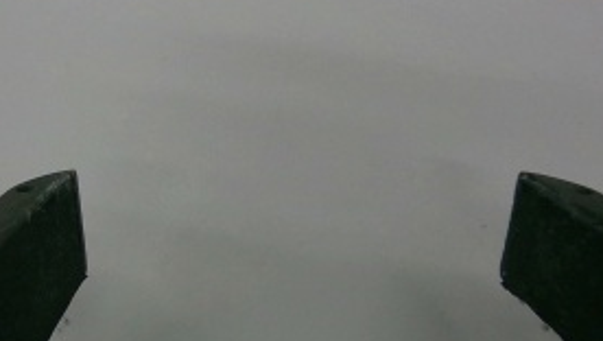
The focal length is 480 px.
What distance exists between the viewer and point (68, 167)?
12.6 cm

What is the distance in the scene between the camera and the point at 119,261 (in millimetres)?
114

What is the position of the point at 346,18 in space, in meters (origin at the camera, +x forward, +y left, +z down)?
(0.163, -0.015, -0.052)

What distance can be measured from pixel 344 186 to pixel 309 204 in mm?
11

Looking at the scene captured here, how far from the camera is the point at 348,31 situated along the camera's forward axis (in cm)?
15.9

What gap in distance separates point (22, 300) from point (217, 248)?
0.056m

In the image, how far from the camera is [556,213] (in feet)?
0.274

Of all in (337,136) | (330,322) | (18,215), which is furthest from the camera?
(337,136)

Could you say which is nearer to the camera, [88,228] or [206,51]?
[88,228]

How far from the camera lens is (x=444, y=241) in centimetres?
12.5

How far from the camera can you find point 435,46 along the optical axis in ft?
0.521

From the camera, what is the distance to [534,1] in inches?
6.83

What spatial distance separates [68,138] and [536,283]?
0.390ft

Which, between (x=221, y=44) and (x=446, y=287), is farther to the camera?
(x=221, y=44)

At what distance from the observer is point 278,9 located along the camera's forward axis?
0.532 feet

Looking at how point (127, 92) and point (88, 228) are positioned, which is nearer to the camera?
point (88, 228)

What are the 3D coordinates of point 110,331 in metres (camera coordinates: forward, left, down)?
(0.106, 0.044, 0.037)

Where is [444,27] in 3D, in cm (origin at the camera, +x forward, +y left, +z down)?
(16.4, -4.7, -4.8)

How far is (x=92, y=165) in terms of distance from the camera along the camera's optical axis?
0.414ft

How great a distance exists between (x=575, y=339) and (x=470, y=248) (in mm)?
44

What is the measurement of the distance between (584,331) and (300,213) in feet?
0.213

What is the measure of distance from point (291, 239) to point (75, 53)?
93 mm

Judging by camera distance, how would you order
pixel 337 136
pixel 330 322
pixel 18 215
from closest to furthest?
1. pixel 18 215
2. pixel 330 322
3. pixel 337 136
